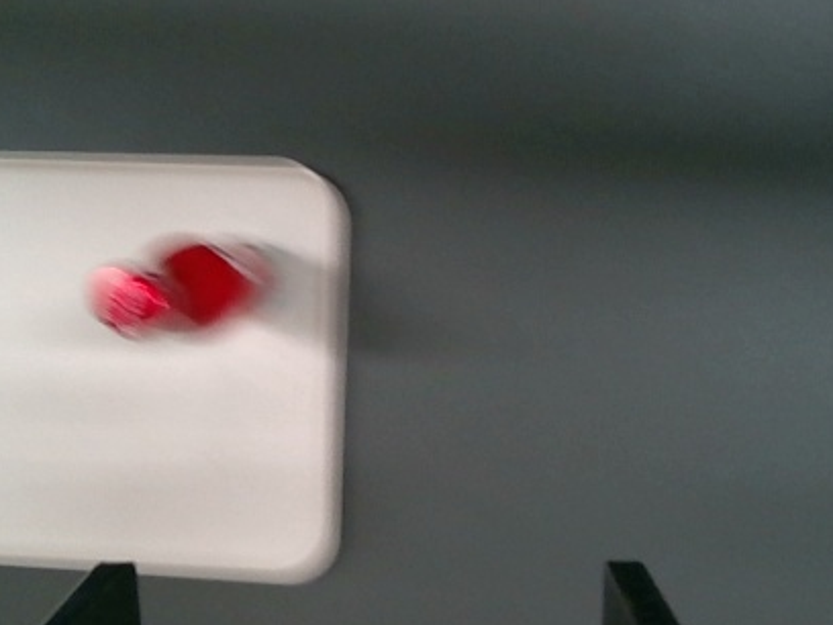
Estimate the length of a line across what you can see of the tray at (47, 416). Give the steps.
Physical span ≈ 26.9 cm
Endpoints: (44, 565), (53, 155)
Span in pixels = √((53 − 44)² + (565 − 155)²) = 410 px
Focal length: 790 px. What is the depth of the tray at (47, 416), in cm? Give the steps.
Depth = focal length × physical span ÷ span in pixels = 790 × 26.9 ÷ 410 = 51.8 cm
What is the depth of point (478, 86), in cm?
48.2
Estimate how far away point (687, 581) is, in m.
0.495
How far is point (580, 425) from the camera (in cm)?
49.2
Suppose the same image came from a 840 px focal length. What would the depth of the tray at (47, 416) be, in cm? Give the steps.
Depth = focal length × physical span ÷ span in pixels = 840 × 26.9 ÷ 410 = 55.1 cm
